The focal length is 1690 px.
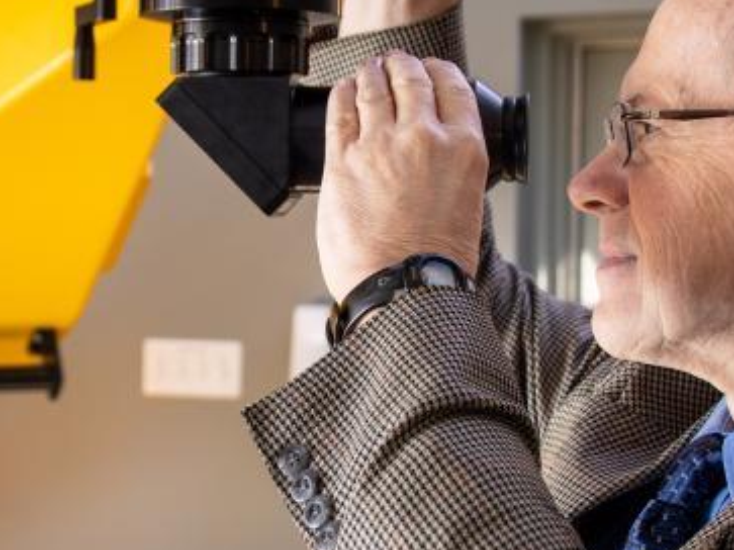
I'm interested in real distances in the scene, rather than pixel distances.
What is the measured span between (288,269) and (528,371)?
66.1 inches

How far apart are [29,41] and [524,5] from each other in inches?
64.4

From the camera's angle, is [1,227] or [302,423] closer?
[302,423]

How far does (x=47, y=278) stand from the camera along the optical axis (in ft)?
5.06

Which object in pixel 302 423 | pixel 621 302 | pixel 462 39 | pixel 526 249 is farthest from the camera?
pixel 526 249

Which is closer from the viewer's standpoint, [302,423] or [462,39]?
[302,423]

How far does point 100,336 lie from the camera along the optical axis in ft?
9.97

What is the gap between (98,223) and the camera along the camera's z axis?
1.47 m

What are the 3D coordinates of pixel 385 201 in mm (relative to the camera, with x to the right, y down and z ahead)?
(9, -36, 836)

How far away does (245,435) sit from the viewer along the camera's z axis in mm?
2973

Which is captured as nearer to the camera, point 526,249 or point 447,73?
point 447,73

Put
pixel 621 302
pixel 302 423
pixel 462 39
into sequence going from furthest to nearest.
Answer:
pixel 462 39, pixel 621 302, pixel 302 423

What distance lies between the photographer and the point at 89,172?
143 cm

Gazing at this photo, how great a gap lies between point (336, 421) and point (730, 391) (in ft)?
1.01

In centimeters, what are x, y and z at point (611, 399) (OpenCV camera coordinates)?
(18, 9, 124)

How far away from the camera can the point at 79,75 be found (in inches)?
45.8

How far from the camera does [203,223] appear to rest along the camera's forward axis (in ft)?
9.95

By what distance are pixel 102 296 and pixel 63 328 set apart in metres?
1.40

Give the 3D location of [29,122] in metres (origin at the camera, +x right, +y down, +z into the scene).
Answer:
(-0.28, -0.12, 1.37)

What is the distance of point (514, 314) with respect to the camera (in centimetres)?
136

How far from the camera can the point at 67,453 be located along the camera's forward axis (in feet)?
10.0

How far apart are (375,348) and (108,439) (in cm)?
229

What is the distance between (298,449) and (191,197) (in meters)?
2.23
